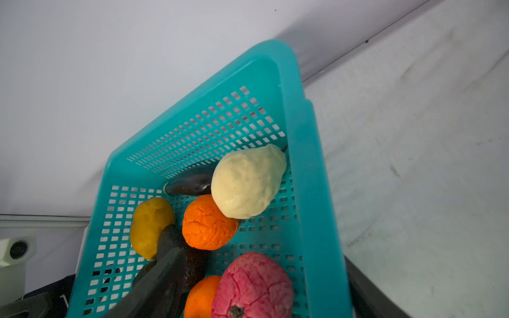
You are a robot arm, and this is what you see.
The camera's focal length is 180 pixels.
How far ahead, along the approach direction, is the orange food at pixel 209,229 from the gripper fingers? Round it. Say it as you would aloud.

seven centimetres

distance left right from fingers to the orange food at pixel 209,229? Round it. Say it as you would aloud.

left: four centimetres

